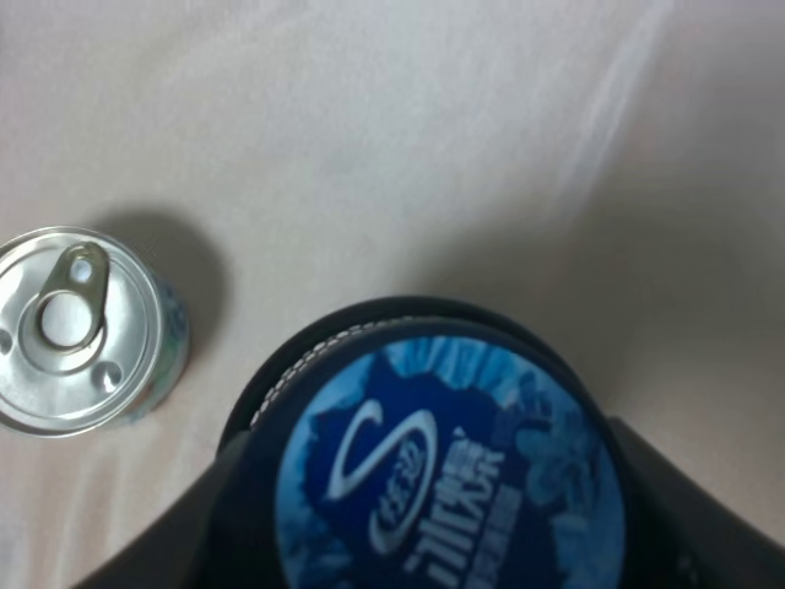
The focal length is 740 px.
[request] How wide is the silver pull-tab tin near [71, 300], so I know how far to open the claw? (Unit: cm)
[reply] 2.1 cm
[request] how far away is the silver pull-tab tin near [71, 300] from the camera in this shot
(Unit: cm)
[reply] 24.0 cm
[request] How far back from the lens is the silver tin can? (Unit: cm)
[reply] 23.7 cm
